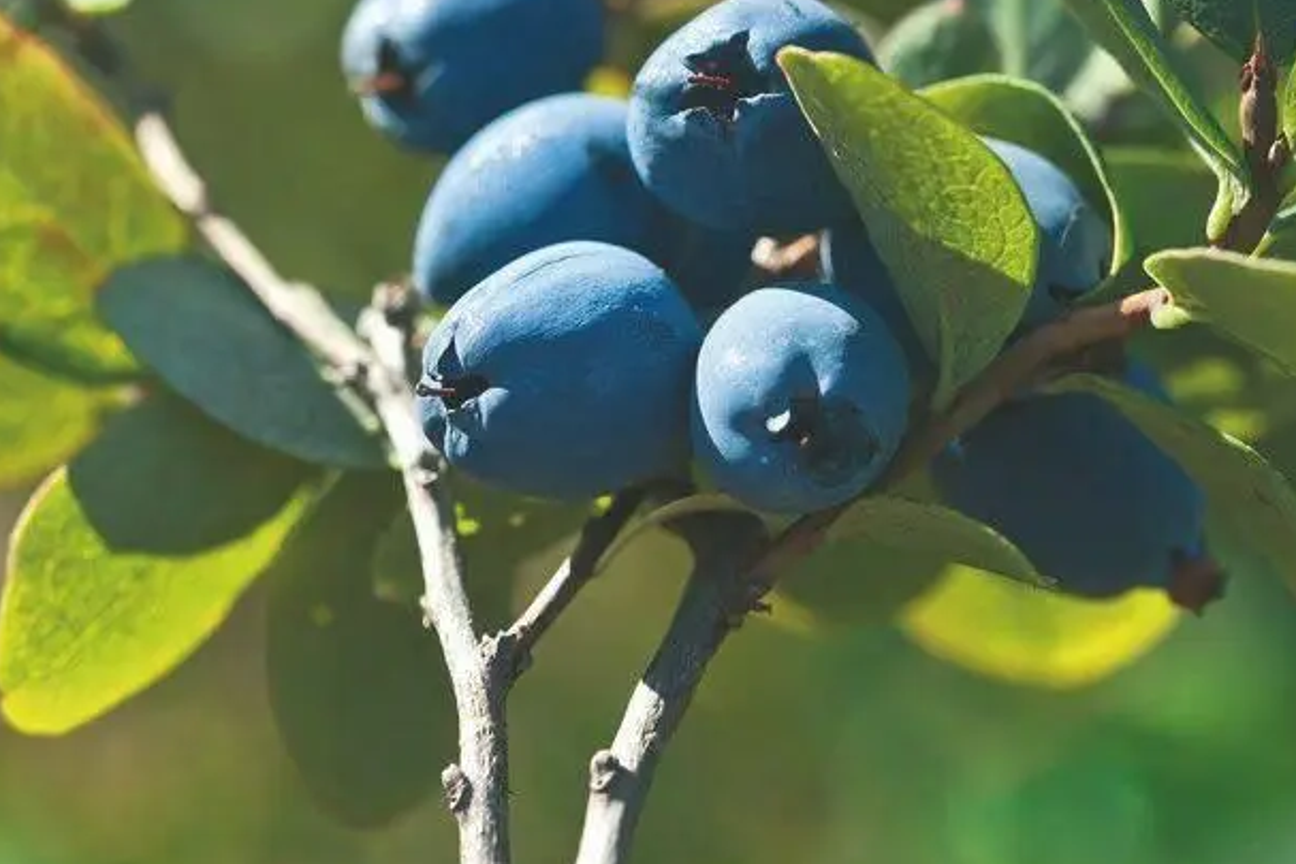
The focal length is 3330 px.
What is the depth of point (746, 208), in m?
0.14
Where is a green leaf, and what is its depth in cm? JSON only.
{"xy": [1104, 9], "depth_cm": 13.5}
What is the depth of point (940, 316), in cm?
13.6
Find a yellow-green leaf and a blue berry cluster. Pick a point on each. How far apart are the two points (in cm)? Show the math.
Yellow-green leaf: pixel (1267, 530), depth ~ 14.1 cm
Blue berry cluster: pixel (675, 282), depth ~ 14.7 cm
Gap across the image ~ 2.7 cm
Depth gap = 14.7 - 14.1 = 0.6 cm
Distance = sqrt(gap across the image**2 + depth gap**2) = sqrt(2.7**2 + 0.6**2) = 2.8 cm
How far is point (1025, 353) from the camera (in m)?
0.14
